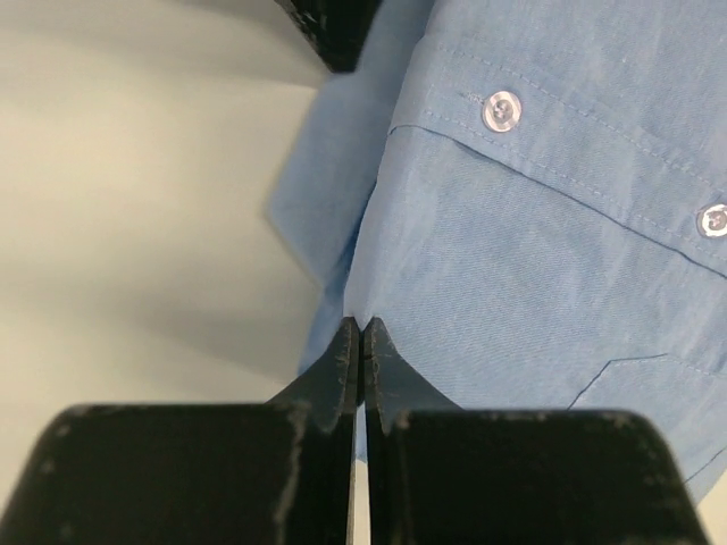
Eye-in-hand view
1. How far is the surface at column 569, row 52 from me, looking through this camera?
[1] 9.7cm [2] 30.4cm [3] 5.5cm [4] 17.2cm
4
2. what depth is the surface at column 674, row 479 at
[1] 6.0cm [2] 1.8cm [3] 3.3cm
3
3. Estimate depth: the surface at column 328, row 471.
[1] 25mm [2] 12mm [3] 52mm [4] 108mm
3
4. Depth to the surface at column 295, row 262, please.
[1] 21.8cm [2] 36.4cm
1
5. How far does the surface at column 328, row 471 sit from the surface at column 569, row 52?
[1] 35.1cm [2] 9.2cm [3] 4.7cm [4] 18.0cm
4
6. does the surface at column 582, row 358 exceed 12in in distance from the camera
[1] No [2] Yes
1
